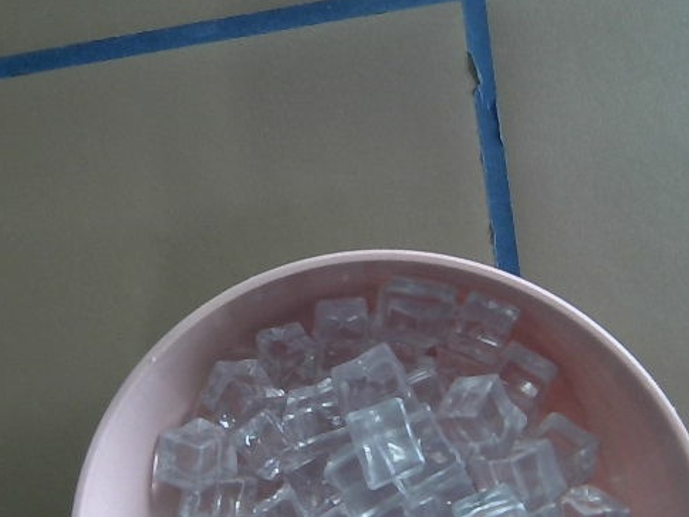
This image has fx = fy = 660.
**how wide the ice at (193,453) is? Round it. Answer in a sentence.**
It's about 3 cm across.

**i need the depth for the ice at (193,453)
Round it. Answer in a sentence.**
The depth is 25 cm.

